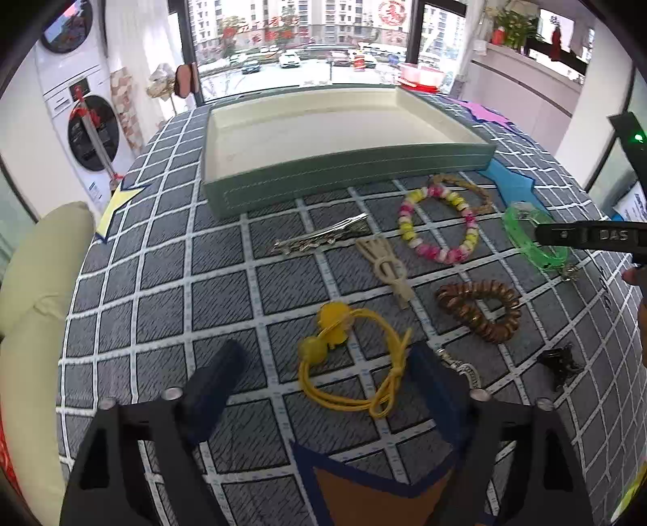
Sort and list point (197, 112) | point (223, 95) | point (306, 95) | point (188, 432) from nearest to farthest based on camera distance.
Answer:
1. point (188, 432)
2. point (306, 95)
3. point (197, 112)
4. point (223, 95)

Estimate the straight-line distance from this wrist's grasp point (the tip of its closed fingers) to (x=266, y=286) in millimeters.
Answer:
46

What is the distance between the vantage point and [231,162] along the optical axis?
212 mm

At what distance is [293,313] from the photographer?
0.431 feet

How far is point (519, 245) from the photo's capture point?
15.9cm

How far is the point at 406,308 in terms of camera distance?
0.438ft

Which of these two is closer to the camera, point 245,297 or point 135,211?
point 245,297

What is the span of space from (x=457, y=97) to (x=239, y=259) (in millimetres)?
2342

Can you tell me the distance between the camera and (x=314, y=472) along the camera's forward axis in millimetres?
87

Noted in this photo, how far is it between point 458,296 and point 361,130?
0.225 m

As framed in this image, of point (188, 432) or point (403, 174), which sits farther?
point (403, 174)

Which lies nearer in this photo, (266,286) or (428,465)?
(428,465)

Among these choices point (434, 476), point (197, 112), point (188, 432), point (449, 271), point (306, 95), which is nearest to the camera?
point (188, 432)

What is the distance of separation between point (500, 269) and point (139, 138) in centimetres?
206.6

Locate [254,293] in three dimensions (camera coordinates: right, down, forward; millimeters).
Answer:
(-41, 10, 138)

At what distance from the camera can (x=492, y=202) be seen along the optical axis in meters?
0.192

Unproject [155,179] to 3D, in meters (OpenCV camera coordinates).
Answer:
(-0.187, -0.107, 0.213)

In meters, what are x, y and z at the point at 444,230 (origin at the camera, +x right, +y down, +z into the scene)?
(0.087, -0.034, 0.167)

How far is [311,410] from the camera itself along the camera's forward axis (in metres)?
0.104

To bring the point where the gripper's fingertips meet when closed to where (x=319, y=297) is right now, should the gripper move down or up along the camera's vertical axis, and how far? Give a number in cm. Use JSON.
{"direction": "up", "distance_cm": 2.4}

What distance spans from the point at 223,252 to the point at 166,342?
2.69 inches

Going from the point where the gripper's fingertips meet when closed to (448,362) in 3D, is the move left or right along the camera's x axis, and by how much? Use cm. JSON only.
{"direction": "right", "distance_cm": 6.5}

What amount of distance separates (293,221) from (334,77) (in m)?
2.080

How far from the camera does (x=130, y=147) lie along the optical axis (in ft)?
3.765

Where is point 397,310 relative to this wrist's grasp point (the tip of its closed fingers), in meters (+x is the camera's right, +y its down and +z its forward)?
(0.040, -0.016, 0.003)

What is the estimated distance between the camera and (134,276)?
14.4cm

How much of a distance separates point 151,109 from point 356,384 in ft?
6.644
